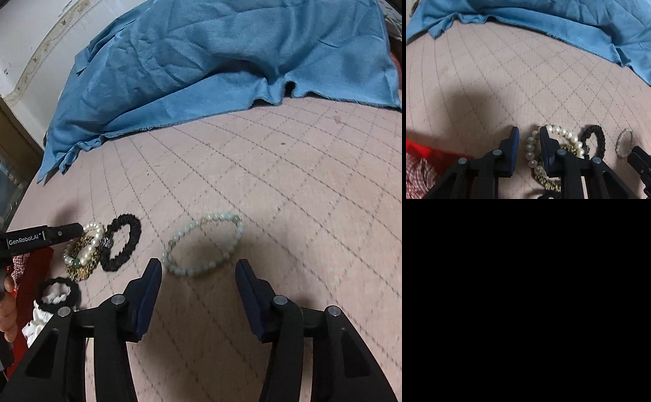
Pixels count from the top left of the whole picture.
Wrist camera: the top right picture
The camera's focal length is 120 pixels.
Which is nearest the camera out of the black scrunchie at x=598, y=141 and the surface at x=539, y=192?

surface at x=539, y=192

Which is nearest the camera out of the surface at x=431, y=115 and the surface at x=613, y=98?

surface at x=431, y=115

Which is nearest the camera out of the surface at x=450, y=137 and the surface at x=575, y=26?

surface at x=450, y=137

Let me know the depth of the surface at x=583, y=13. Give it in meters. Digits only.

0.205

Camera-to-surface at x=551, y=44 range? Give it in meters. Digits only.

0.217

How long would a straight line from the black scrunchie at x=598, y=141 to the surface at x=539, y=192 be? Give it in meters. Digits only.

0.106

